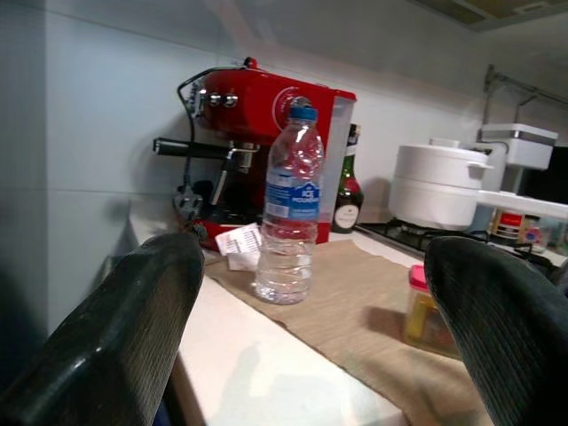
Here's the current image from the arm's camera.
Checking: how far is the spot at (x=319, y=363) from the spot at (x=140, y=334)? (Unit: metres) A rough figure will do. Format: JSON
Answer:
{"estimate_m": 0.27}
I'd like the distance from the camera to the spot at (x=43, y=271). (Unit: metres) A rough figure will do. Format: JSON
Answer:
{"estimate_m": 0.64}
Please report the distance between the lens and the spot at (x=140, y=334). (Unit: metres) A rough figure will do. Format: JSON
Answer:
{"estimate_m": 0.06}
What's farther from the viewpoint: the spot at (x=168, y=363) or the spot at (x=319, y=363)? Format: JSON
Answer:
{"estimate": "spot at (x=319, y=363)"}
Tell me how far into the scene the spot at (x=537, y=278) sits, measured from the camera. (Unit: metres) A rough figure will do. Format: JSON
Answer:
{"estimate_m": 0.07}
Please report the distance between the lens and the spot at (x=254, y=345). (Unit: metres) A rough figure will do. Format: JSON
Answer:
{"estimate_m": 0.32}
Estimate the real-world distance between the spot at (x=254, y=345) and the spot at (x=537, y=278). (Unit: metres) A rough figure will do. Format: JSON
Answer:
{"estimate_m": 0.28}
